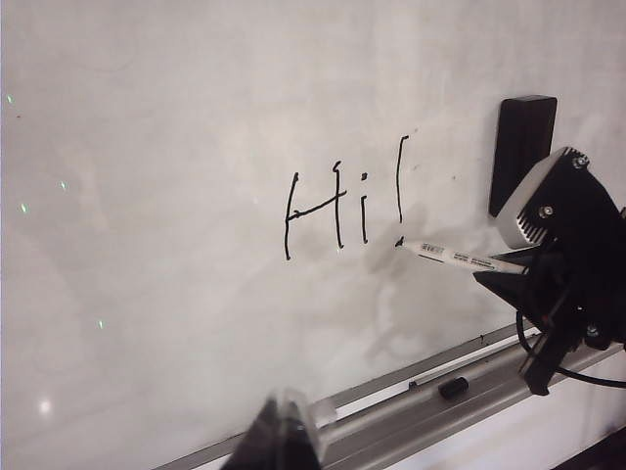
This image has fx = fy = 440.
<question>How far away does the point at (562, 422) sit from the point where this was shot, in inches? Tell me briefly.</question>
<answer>41.3 inches.</answer>
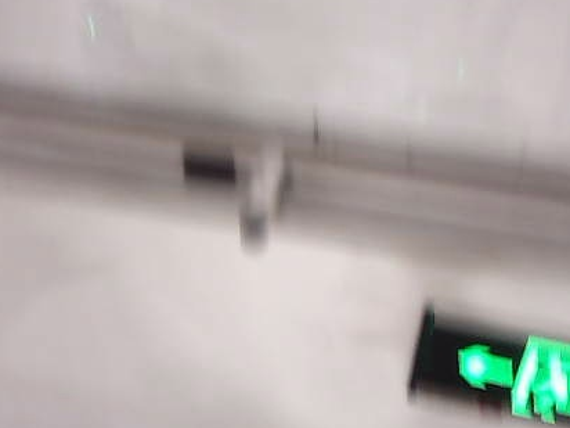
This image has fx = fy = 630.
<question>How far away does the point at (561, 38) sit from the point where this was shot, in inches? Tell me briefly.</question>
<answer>13.5 inches.</answer>
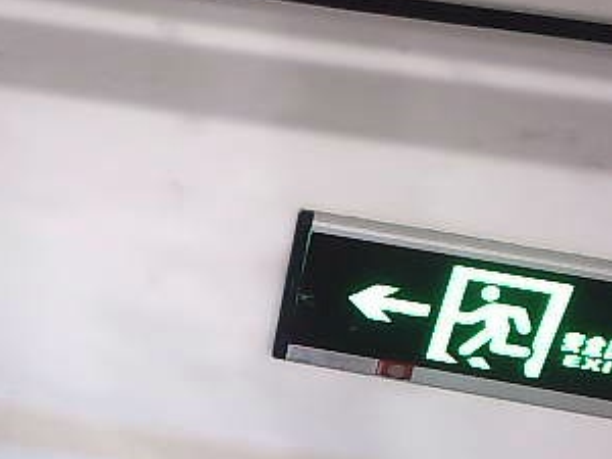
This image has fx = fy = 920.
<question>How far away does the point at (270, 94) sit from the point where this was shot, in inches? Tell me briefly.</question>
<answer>26.4 inches.</answer>
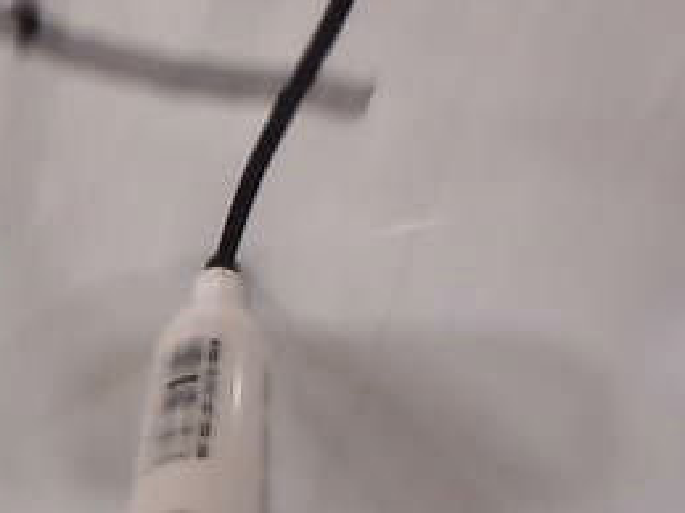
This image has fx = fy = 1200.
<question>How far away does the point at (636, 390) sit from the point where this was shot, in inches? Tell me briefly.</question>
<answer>6.3 inches.</answer>
